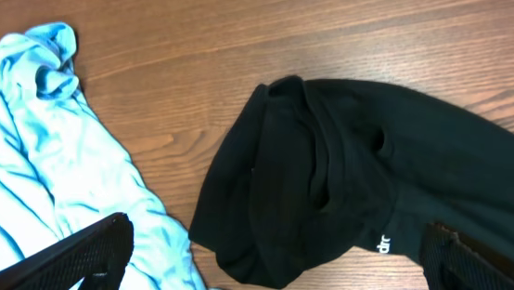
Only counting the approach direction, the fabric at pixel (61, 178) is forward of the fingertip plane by 9.0 inches.
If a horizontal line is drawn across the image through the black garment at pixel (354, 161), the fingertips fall below it.
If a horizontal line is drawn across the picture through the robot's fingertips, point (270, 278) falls below it.
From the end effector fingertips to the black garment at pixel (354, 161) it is 8.7 inches.
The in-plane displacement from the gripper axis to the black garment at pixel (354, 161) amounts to 3.0 inches right and 3.7 inches down.
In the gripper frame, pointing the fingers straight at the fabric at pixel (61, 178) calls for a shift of 10.5 inches left and 5.9 inches down.
